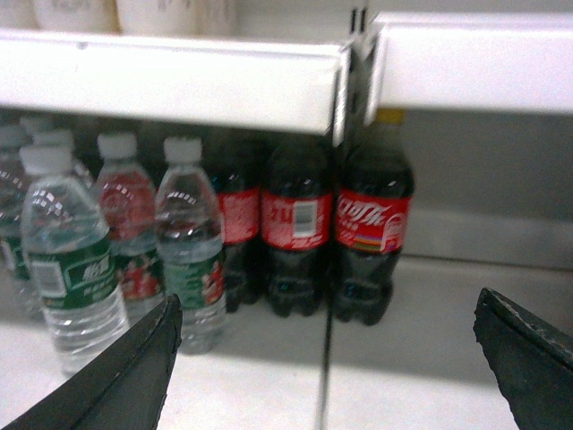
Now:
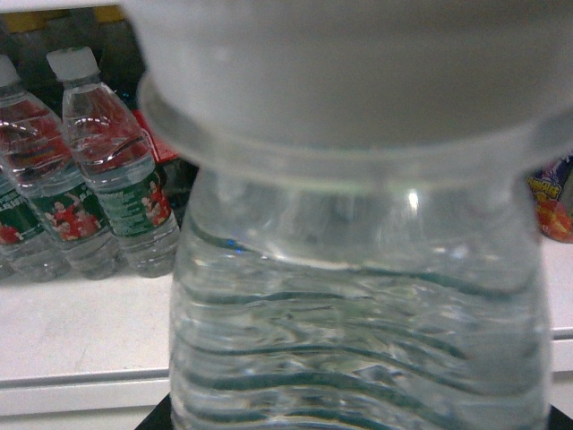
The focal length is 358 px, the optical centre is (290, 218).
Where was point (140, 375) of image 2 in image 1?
out of view
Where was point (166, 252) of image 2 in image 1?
[207, 331]
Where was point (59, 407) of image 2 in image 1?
out of view
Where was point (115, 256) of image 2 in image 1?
hidden
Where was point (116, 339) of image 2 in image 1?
hidden
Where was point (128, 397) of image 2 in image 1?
out of view
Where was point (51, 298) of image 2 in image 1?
hidden
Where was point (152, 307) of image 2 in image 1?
[180, 386]
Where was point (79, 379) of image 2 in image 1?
out of view
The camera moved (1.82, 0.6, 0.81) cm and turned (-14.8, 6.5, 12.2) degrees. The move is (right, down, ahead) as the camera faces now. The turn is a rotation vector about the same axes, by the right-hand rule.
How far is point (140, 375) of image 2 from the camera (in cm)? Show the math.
Same point in image 1: out of view, so can't triangulate
Estimated depth ~ 30.3 cm
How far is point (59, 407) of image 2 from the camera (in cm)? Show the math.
Same point in image 1: out of view, so can't triangulate
Estimated depth ~ 31.0 cm
